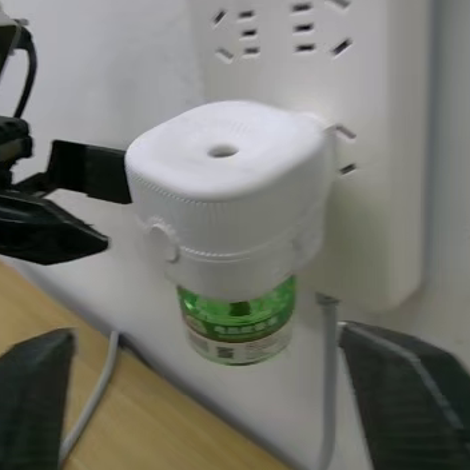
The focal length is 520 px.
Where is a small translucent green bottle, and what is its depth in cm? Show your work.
Position in the image: (234, 334)
Edge pixels: (189, 328), (291, 318)
Size in the image = √((291 - 189)² + (328 - 318)²) = 102 px
True size ≈ 3.8 cm
Distance from the camera = focal length · true size / size in the image = 520 · 3.8 / 102 = 19.4 cm
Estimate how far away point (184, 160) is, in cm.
16.1
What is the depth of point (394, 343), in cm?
8.6
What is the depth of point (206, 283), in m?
0.171
